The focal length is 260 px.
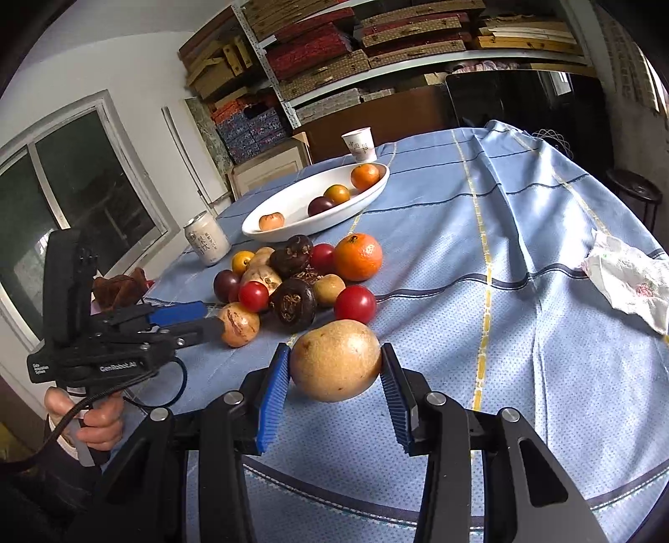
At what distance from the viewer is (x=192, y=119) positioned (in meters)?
1.327

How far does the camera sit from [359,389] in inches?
4.32

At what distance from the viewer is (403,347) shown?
15.6 cm

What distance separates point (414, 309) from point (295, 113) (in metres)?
1.580

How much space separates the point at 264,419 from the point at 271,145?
181.5 cm

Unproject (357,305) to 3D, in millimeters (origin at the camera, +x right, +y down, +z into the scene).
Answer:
(15, 14, 183)

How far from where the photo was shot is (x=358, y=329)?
118 millimetres

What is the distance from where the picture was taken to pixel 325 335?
0.115 m

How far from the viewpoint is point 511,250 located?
18.5 centimetres

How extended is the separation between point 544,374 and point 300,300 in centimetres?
18.1

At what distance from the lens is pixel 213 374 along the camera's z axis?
0.204m

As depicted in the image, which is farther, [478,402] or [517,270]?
[517,270]

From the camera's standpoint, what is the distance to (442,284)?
0.640ft

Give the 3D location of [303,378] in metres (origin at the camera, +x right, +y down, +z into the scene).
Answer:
(-0.015, 0.042, 0.110)

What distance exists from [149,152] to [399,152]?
150.5 cm

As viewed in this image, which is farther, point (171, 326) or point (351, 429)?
point (171, 326)

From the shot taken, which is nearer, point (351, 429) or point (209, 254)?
point (351, 429)
